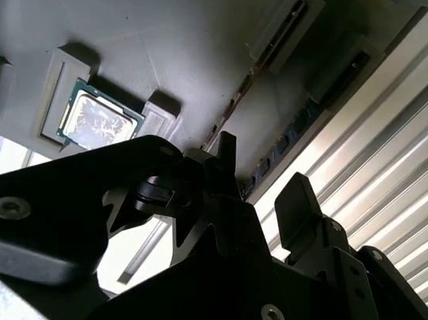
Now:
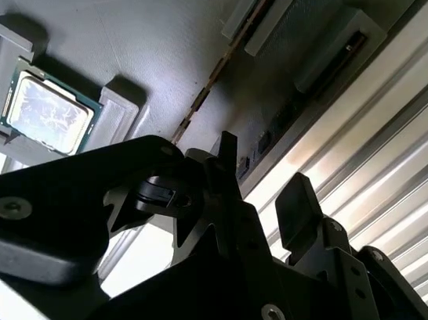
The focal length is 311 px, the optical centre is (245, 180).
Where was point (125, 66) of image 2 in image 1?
[163, 83]
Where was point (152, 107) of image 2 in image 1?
[185, 117]
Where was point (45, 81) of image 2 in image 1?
[98, 98]
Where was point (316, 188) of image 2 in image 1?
[326, 184]
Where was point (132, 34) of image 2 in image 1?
[171, 57]
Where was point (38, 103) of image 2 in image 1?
[91, 116]
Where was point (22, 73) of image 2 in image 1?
[79, 91]
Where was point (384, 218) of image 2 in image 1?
[387, 210]
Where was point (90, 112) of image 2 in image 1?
[134, 122]
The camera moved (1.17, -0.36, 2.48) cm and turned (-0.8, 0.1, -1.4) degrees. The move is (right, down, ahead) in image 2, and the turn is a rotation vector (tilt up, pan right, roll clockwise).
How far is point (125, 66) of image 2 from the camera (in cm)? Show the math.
Same point in image 1: (163, 83)
Lens distortion: small
With the camera's turn undone = (163, 83) rotated by (0.8, -0.1, 1.4) degrees = (165, 76)
Parallax in x = 165 − 125 = 40 px
Pixels from centre = 165 − 245 = -80 px
Depth = (focal length × move right − pixels from centre × move ahead) / parallax = (311 × 1.17 − (-80) × 2.48) / 40 = (363.87 − (-198.4)) / 40 = 562.27 / 40 = 14.1 cm
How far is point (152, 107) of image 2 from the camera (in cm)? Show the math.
Same point in image 1: (185, 117)
Lens distortion: small
With the camera's turn undone = (185, 117) rotated by (0.8, -0.1, 1.4) degrees = (186, 111)
Parallax in x = 186 − 152 = 34 px
Pixels from centre = 186 − 245 = -59 px
Depth = (focal length × move right − pixels from centre × move ahead) / parallax = (311 × 1.17 − (-59) × 2.48) / 34 = (363.87 − (-146.32)) / 34 = 510.19 / 34 = 15.0 cm
